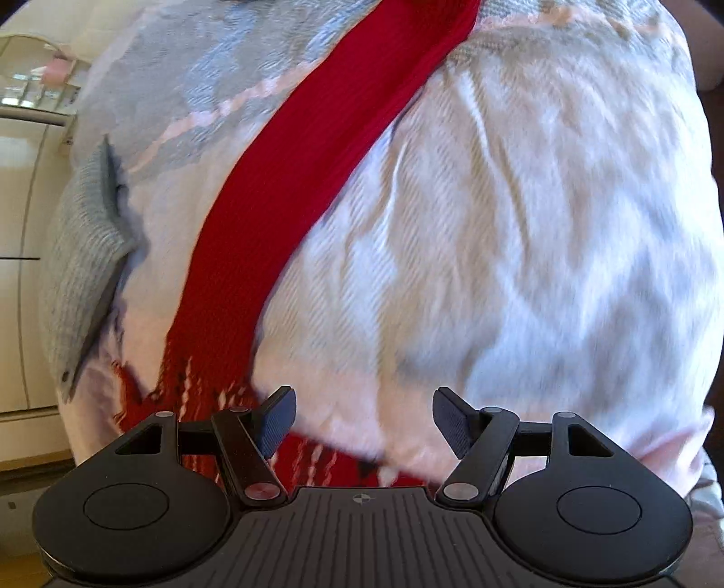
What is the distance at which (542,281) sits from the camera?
0.15 m

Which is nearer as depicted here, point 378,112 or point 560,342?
point 560,342

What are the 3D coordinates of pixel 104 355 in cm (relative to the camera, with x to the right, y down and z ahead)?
(-47.6, 7.9, 48.3)

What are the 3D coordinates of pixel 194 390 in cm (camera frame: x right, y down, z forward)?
(-19.6, 9.0, 34.9)

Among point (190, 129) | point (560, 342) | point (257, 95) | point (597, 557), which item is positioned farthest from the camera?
point (190, 129)

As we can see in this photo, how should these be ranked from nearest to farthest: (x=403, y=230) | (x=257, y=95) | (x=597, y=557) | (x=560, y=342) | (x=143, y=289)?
(x=597, y=557)
(x=560, y=342)
(x=403, y=230)
(x=257, y=95)
(x=143, y=289)

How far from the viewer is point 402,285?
0.653 ft

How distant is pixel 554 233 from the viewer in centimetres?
14.2

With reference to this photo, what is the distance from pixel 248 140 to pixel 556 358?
300 mm

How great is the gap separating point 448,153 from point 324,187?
0.09m

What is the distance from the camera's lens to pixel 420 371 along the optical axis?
0.19 meters

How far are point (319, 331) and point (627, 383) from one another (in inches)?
7.62

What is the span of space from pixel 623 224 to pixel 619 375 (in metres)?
0.07

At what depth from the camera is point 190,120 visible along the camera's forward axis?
0.34 m

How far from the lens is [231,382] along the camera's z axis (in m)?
0.29

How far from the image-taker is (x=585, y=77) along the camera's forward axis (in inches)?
4.65

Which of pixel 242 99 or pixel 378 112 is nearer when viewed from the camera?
pixel 378 112

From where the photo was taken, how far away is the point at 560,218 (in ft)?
0.46

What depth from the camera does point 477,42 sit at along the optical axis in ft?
0.52

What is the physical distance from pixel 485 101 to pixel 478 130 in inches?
0.80

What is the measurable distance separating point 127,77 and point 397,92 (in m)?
0.64

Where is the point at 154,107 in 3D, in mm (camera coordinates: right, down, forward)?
(-337, -329, 392)

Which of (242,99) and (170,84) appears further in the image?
(170,84)
